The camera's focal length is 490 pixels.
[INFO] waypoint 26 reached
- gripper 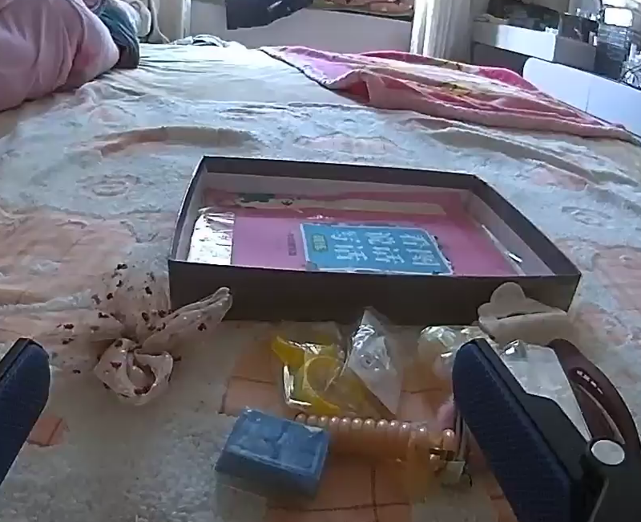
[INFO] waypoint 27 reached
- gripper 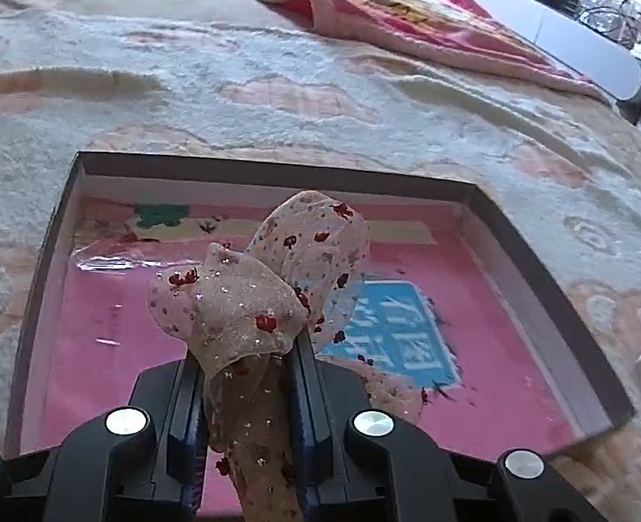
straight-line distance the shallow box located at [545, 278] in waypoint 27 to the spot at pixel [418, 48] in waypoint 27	0.568 m
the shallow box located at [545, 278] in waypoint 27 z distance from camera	0.316 m
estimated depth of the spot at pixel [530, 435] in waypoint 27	0.253 m
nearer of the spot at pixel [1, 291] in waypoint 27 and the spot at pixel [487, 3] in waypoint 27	The spot at pixel [1, 291] in waypoint 27
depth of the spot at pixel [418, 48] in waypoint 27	0.757 m
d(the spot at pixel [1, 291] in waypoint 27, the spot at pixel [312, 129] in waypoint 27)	0.326 m
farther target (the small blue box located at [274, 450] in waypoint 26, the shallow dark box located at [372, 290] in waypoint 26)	The shallow dark box
